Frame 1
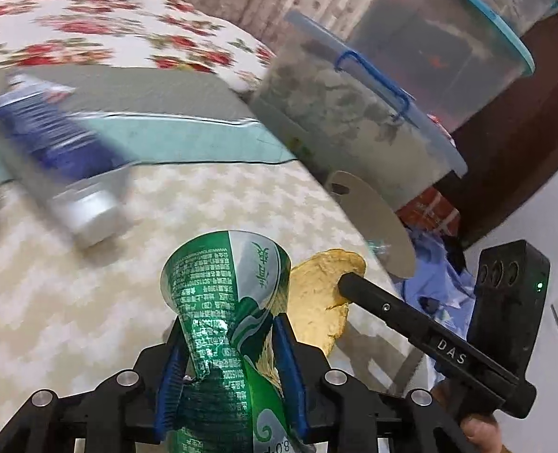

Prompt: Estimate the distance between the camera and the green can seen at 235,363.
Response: Estimated at 0.082 m.

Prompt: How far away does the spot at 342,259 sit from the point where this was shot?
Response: 0.221 m from the camera.

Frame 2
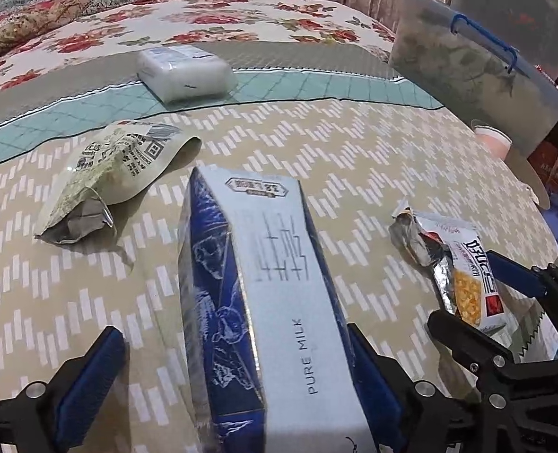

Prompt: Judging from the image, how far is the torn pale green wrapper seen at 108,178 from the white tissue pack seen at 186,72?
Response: My estimate is 0.136 m.

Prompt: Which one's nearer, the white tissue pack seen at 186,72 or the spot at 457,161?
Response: The white tissue pack seen at 186,72 is the nearer one.

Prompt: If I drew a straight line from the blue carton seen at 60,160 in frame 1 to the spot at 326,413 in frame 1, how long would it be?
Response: 0.160 m or so.

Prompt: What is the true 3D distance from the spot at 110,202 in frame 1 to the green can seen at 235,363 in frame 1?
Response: I'd say 0.108 m.

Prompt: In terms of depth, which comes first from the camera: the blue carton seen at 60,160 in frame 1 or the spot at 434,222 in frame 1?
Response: Going with the blue carton seen at 60,160 in frame 1.

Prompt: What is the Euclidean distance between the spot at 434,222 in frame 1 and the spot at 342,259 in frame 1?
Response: I get 1.165 m.

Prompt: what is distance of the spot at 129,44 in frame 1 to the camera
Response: The spot at 129,44 in frame 1 sits about 0.537 m away.

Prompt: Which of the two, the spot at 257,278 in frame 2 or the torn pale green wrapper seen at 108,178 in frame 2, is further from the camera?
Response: The farther one is the torn pale green wrapper seen at 108,178 in frame 2.

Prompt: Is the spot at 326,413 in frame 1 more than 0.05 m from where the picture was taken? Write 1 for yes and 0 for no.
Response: 1

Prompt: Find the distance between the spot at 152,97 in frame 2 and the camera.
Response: Maybe 0.232 m.

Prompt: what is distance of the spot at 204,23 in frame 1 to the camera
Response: 0.972 m, roughly.

